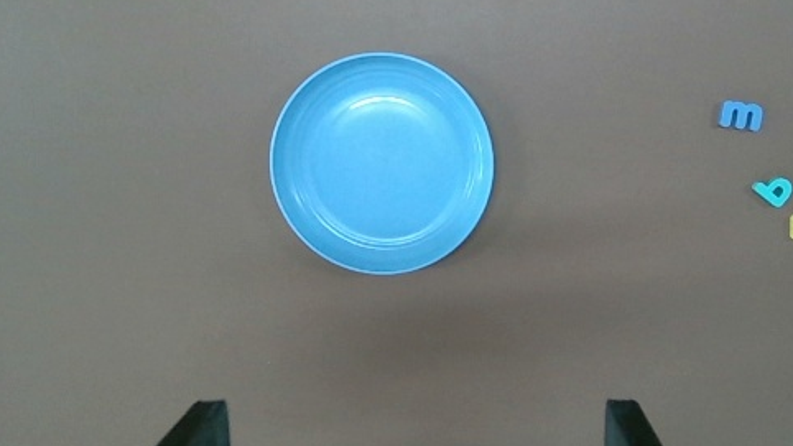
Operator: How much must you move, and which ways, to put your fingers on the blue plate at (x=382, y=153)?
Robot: Looks like 0.060 m left, 0.043 m up and 0.423 m forward.
